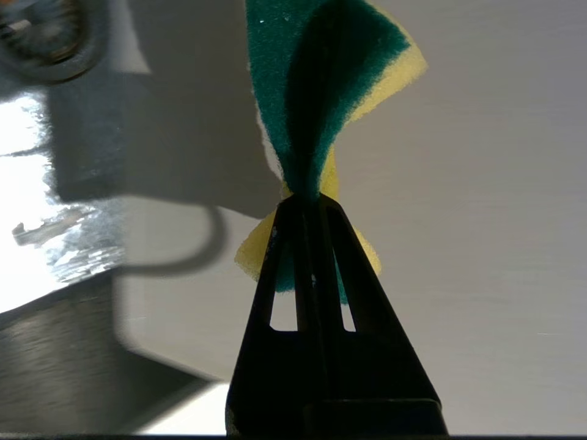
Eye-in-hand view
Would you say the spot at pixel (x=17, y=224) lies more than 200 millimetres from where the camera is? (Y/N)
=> Y
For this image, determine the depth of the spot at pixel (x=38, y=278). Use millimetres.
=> 394
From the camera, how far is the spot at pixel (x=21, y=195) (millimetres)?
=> 378
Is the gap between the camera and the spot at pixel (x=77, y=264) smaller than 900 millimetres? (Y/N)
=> Y
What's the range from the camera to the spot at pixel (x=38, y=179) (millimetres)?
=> 386
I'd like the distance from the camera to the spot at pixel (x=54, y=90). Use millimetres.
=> 385
